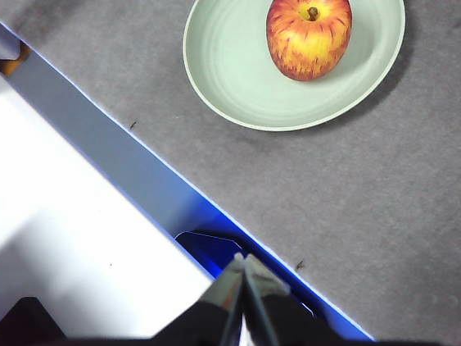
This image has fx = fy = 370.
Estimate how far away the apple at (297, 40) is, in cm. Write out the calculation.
True size ≈ 6.6 cm
Endpoints: (267, 40), (349, 40)
Size in pixels = 349 − 267 = 82 px
Distance = focal length × true size / size in pixels = 370 × 6.6 / 82 = 29.8 cm
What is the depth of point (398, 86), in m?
0.33
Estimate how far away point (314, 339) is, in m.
0.08
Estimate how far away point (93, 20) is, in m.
0.43
